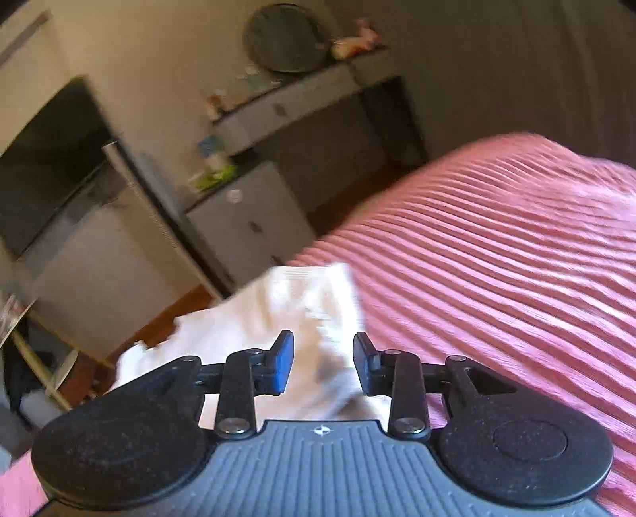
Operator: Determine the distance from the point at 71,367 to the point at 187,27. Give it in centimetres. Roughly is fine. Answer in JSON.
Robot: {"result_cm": 202}
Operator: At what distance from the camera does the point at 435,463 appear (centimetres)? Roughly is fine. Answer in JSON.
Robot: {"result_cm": 4}
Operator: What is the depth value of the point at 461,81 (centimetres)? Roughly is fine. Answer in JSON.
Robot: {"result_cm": 95}
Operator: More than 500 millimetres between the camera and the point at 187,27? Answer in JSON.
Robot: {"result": true}
